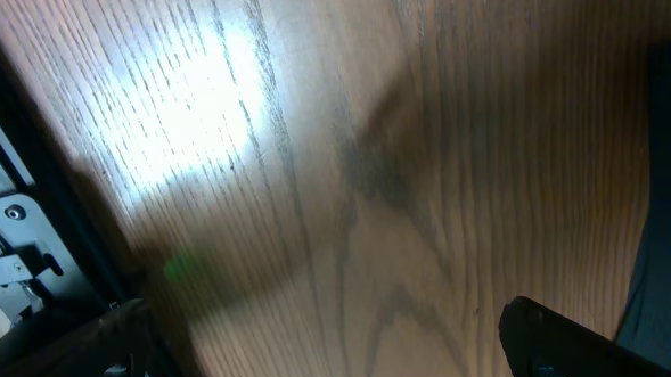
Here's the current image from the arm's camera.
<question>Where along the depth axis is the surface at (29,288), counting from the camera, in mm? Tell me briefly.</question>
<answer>About 204 millimetres.</answer>
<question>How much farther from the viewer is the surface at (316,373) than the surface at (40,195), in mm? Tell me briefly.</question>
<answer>Just about 71 millimetres.</answer>
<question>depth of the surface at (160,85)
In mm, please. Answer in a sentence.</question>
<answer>The camera is 190 millimetres from the surface at (160,85).</answer>
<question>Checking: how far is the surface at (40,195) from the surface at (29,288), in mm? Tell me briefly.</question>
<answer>Around 56 millimetres, point to point.</answer>
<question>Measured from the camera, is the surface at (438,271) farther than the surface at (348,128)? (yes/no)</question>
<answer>Yes.</answer>
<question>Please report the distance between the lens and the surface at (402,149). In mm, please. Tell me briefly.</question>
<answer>194 millimetres from the camera.</answer>
